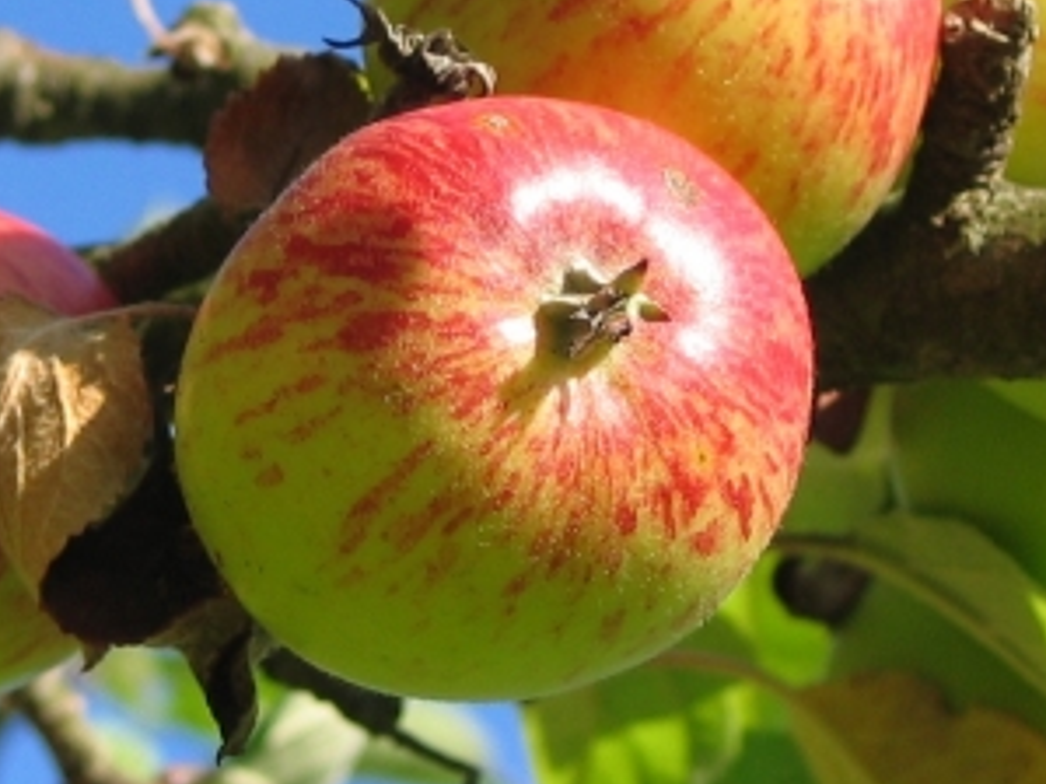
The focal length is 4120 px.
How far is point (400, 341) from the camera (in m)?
0.419
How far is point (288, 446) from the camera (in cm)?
42.2
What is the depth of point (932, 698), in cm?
57.2
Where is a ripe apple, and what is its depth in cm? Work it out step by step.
Position in the image: (495, 397)
Opposite edges: (208, 544), (781, 250)
Size in pixels = √((781 - 208)² + (544 - 250)²) = 644 px
Actual size ≈ 6.6 cm
Distance from the camera = focal length · actual size / size in pixels = 4120 · 6.6 / 644 = 42.2 cm
